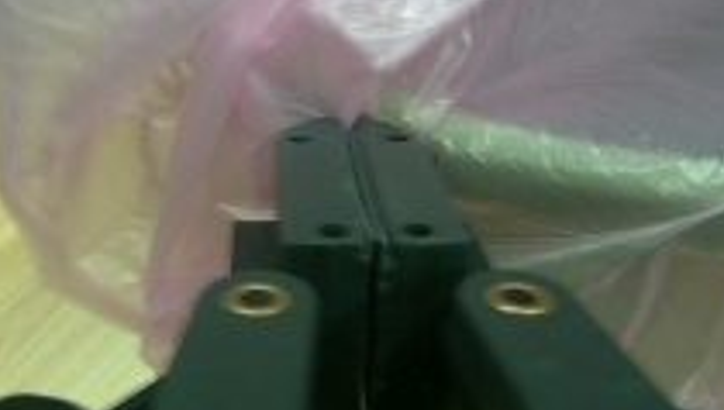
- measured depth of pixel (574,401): 6.4 centimeters
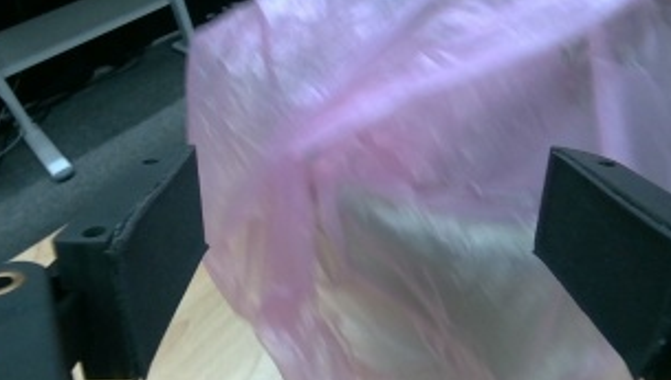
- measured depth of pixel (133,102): 186.8 centimeters
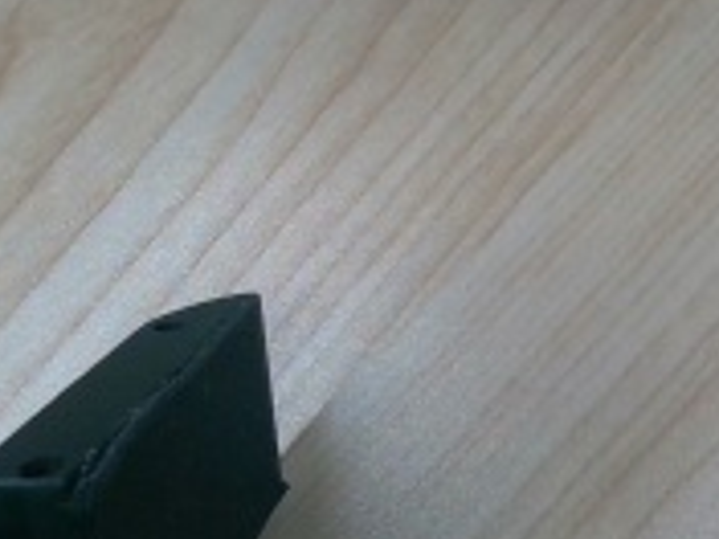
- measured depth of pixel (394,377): 10.8 centimeters
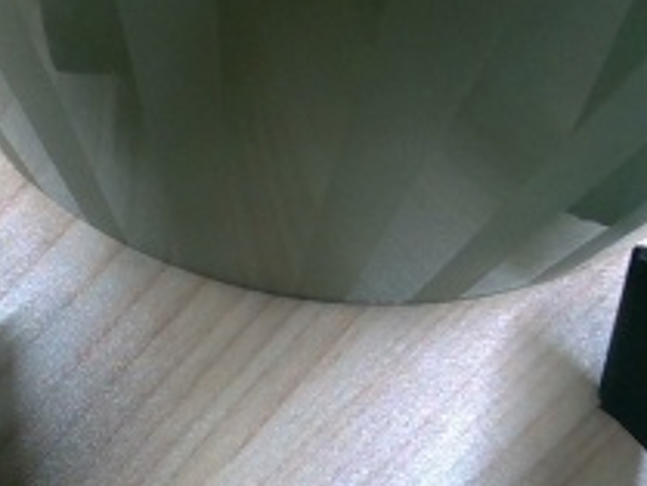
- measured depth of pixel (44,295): 9.7 centimeters
